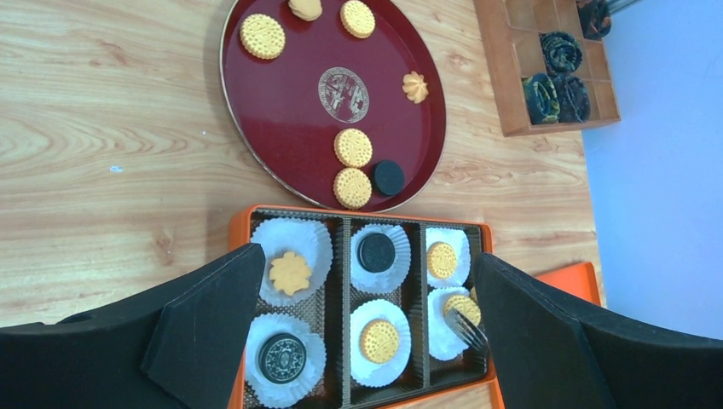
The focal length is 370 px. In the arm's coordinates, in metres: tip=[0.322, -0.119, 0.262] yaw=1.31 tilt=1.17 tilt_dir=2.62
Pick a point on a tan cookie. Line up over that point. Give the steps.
Tan cookie: at (290, 273)
Going straight down, the gripper lands at: (230, 273)
Error right in the picture ≈ 0.054 m
Error up in the picture ≈ 0.002 m
Picture right, in the arm's axes = (cos(yaw), sin(yaw)) = (cos(1.31), sin(1.31)) = (0.258, 0.966)
Picture up, in the arm's axes = (-sin(yaw), cos(yaw)) = (-0.966, 0.258)
Move = error right × picture right + error up × picture up = 0.054 × (0.258, 0.966) + 0.002 × (-0.966, 0.258) = (0.012, 0.053) m
Target = tip + move = (0.322, -0.119) + (0.012, 0.053) = (0.334, -0.066) m
Length of the move = √(0.012² + 0.053²) = 0.054 m
Lined up already (within 0.02 m)? 0.054 ≥ 0.02, so no
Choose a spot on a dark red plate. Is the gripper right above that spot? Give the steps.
Dark red plate: at (307, 94)
Going straight down, the gripper lands at: (230, 273)
Error right in the picture ≈ 0.062 m
Error up in the picture ≈ 0.206 m
Picture right, in the arm's axes = (cos(yaw), sin(yaw)) = (cos(1.31), sin(1.31)) = (0.258, 0.966)
Picture up, in the arm's axes = (-sin(yaw), cos(yaw)) = (-0.966, 0.258)
Move = error right × picture right + error up × picture up = 0.062 × (0.258, 0.966) + 0.206 × (-0.966, 0.258) = (-0.183, 0.113) m
Target = tip + move = (0.322, -0.119) + (-0.183, 0.113) = (0.139, -0.006) m
Length of the move = √((-0.183)² + 0.113²) = 0.215 m
Lined up (within 0.02 m)? 0.215 ≥ 0.02, so no
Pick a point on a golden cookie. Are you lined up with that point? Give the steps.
Golden cookie: at (380, 336)
Going straight down, the gripper lands at: (230, 273)
Error right in the picture ≈ 0.169 m
Error up in the picture ≈ -0.064 m
Picture right, in the arm's axes = (cos(yaw), sin(yaw)) = (cos(1.31), sin(1.31)) = (0.258, 0.966)
Picture up, in the arm's axes = (-sin(yaw), cos(yaw)) = (-0.966, 0.258)
Move = error right × picture right + error up × picture up = 0.169 × (0.258, 0.966) + (-0.064) × (-0.966, 0.258) = (0.105, 0.147) m
Target = tip + move = (0.322, -0.119) + (0.105, 0.147) = (0.427, 0.028) m
Length of the move = √(0.105² + 0.147²) = 0.181 m
Lined up (within 0.02 m)? 0.181 ≥ 0.02, so no
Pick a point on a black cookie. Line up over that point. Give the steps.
Black cookie: at (282, 355)
Going straight down, the gripper lands at: (230, 273)
Error right in the picture ≈ 0.053 m
Error up in the picture ≈ -0.078 m
Picture right, in the arm's axes = (cos(yaw), sin(yaw)) = (cos(1.31), sin(1.31)) = (0.258, 0.966)
Picture up, in the arm's axes = (-sin(yaw), cos(yaw)) = (-0.966, 0.258)
Move = error right × picture right + error up × picture up = 0.053 × (0.258, 0.966) + (-0.078) × (-0.966, 0.258) = (0.089, 0.031) m
Target = tip + move = (0.322, -0.119) + (0.089, 0.031) = (0.411, -0.088) m
Length of the move = √(0.089² + 0.031²) = 0.094 m
Lined up already (within 0.02 m)? 0.094 ≥ 0.02, so no
